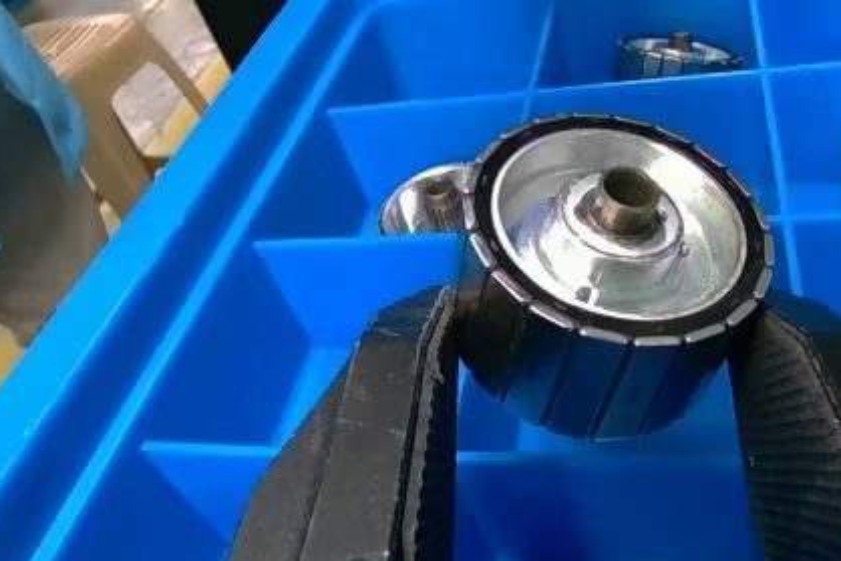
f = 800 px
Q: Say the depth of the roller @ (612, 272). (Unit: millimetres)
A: Looks like 86 mm.
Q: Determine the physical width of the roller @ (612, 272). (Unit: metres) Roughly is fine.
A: Looks like 0.03 m.
